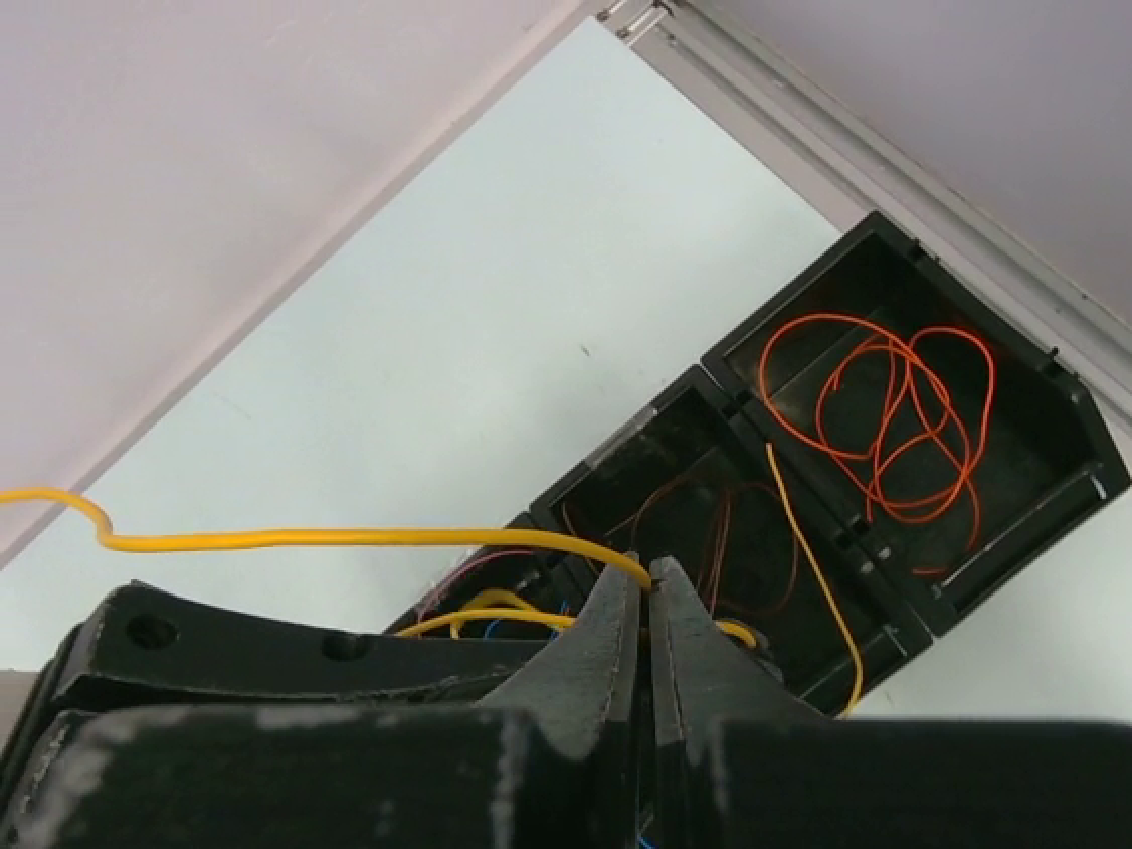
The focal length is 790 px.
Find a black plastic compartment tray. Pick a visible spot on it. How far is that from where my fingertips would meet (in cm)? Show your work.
Where the fingertips would meet: pixel (634, 569), depth ≈ 14.9 cm
Black plastic compartment tray: pixel (1052, 467), depth ≈ 40.3 cm
Forward = object depth - fingertip depth = 40.3 - 14.9 = 25.4 cm
Right of the fingertips ≈ 21.6 cm
Down from the fingertips ≈ -2.4 cm
Total distance = sqrt(forward^2 + right^2 + down^2) = sqrt(25.4^2 + 21.6^2 + (-2.4)^2) = 33.4 cm
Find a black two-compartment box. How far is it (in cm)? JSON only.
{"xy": [533, 572], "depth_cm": 45.1}
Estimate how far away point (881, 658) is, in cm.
38.2
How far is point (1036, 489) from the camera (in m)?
0.407
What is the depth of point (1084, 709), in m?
0.377
